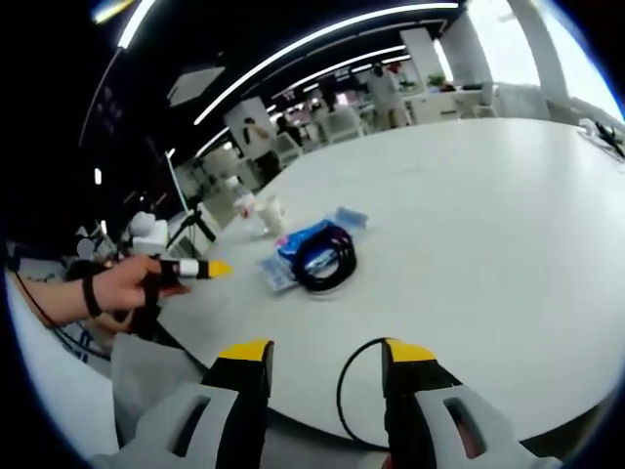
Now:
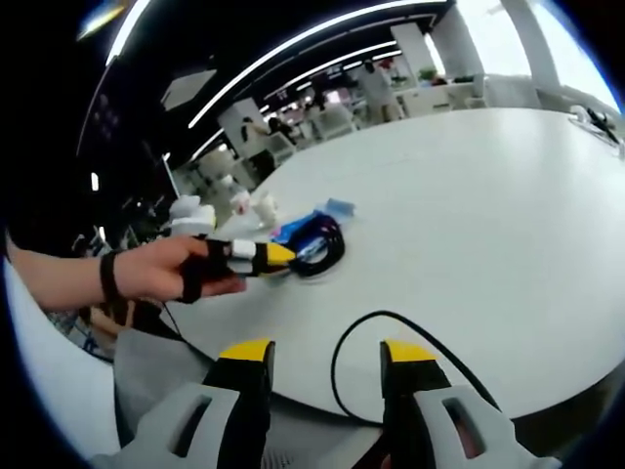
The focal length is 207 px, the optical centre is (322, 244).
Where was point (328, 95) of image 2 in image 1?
[338, 96]
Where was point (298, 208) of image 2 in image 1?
[306, 214]
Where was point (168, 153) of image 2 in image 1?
[172, 149]
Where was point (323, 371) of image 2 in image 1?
[332, 395]
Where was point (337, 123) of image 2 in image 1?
[344, 126]
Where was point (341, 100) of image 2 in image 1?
[349, 102]
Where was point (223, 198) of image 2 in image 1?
[226, 199]
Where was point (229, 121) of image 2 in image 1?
[235, 120]
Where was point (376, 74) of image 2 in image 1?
[384, 78]
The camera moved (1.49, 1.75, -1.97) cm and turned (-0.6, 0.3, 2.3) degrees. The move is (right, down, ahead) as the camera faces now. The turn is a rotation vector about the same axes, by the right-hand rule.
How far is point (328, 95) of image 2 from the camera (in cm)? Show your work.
Same point in image 1: (338, 96)
Lens distortion: too large to triangulate
Depth by eye ≈ 269.1 cm
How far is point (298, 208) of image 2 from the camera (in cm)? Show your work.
Same point in image 1: (306, 214)
Lens distortion: small
Without the rotation = (306, 214) rotated by (0.6, -0.3, -2.3) degrees = (304, 212)
Disparity in x = 304 − 298 = 6 px, too small to triangulate
Depth by eye ≈ 55.6 cm
